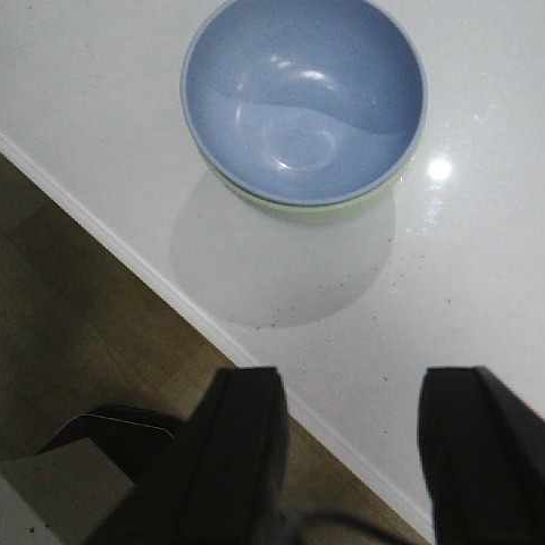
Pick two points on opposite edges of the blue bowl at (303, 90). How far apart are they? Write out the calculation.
True span ≈ 13.1 cm
Edges: (182, 103), (424, 103)
Apparent span = 424 - 182 = 242 px
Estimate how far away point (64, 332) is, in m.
1.142
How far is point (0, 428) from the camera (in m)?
1.066
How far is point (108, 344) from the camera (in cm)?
113.1
